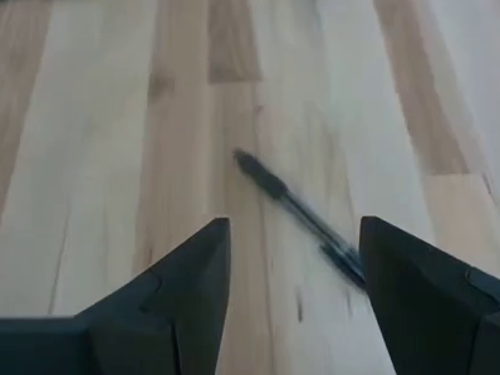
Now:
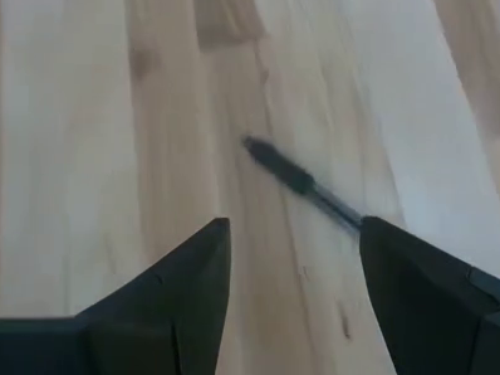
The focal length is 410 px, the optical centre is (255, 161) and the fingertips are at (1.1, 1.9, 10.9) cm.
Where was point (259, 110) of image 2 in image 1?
[250, 133]
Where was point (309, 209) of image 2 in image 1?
[281, 212]
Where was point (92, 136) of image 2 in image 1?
[105, 139]
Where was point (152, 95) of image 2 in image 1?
[163, 112]
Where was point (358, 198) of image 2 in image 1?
[322, 209]
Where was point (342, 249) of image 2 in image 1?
[305, 246]
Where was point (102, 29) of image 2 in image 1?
[130, 58]
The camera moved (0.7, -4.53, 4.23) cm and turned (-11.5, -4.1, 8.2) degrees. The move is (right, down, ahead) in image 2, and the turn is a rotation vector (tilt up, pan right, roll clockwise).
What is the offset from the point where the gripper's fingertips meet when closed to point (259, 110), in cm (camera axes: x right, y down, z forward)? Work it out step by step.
Same point in image 1: (250, 133)
Lens distortion: small
With the camera's turn undone = (250, 133) rotated by (11.5, 4.1, -8.2) degrees = (270, 47)
Shift in y = 47 - 110 = -63 px
Pixels from centre = 47 - 161 = -114 px
Depth = (focal length * move down - pixels from centre * move ahead) / shift = (410 * (-4.53) - (-114) * 4.23) / (-63) = (-1857.3 - (-482.22)) / (-63) = -1375.08 / (-63) = 21.8 cm
Right of the camera = (x - centre x) * depth / focal length = (259 - 255) * 21.8 / 410 = 0.2 cm
Down from the camera = (y - centre y) * depth / focal length = (110 - 161) * 21.8 / 410 = -2.7 cm
From the fingertips = (right, down, depth) - fingertips = (0.2, -2.7, 21.8) - (1.1, 1.9, 10.9) = (-0.9, -4.6, 10.9) cm
If I closed now, would that point be between the fingertips? no
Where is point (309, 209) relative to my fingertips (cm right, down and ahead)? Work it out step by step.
Same point in image 1: (281, 212)
Lens distortion: small
With the camera's turn undone = (281, 212) rotated by (11.5, 4.1, -8.2) degrees = (312, 123)
Shift in y = 123 - 209 = -86 px
Pixels from centre = 123 - 161 = -38 px
Depth = (focal length * move down - pixels from centre * move ahead) / shift = (410 * (-4.53) - (-38) * 4.23) / (-86) = (-1857.3 - (-160.74)) / (-86) = -1696.56 / (-86) = 19.7 cm
Right of the camera = (x - centre x) * depth / focal length = (309 - 255) * 19.7 / 410 = 2.6 cm
Down from the camera = (y - centre y) * depth / focal length = (209 - 161) * 19.7 / 410 = 2.3 cm
From the fingertips = (right, down, depth) - fingertips = (2.6, 2.3, 19.7) - (1.1, 1.9, 10.9) = (1.5, 0.4, 8.8) cm
If I closed now, would that point be between the fingertips? no
